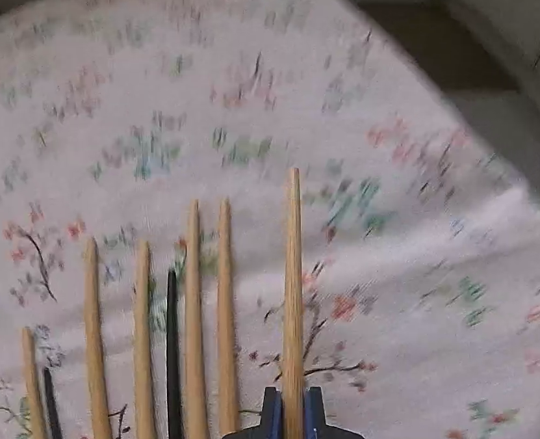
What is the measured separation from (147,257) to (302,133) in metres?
0.100

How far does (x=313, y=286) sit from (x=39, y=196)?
0.154m

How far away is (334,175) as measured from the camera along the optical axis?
192mm

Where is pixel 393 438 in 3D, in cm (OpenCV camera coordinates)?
(4.5, 7.8, 12.5)

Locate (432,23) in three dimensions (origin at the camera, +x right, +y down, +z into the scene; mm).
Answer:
(383, -510, 857)

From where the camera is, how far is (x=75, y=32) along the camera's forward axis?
284 mm

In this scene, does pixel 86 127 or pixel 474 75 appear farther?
pixel 474 75

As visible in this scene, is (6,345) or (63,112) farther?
(63,112)

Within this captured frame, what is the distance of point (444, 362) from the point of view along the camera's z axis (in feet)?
0.457

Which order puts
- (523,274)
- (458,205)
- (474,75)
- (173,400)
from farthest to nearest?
1. (474,75)
2. (458,205)
3. (523,274)
4. (173,400)

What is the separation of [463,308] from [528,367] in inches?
1.55

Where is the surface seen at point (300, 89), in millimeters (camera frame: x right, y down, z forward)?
(17, -77, 227)

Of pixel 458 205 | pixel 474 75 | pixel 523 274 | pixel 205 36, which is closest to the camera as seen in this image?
pixel 523 274

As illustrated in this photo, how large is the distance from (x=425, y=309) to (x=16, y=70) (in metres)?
0.338

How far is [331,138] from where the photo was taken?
0.674ft

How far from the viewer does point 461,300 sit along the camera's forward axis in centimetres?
15.4

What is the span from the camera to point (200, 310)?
0.516 feet

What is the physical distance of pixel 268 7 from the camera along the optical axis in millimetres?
283

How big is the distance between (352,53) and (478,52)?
76.3 centimetres

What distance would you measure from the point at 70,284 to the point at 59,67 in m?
0.186

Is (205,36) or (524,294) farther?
(205,36)

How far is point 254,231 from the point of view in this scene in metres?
0.176

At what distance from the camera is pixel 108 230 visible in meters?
0.180
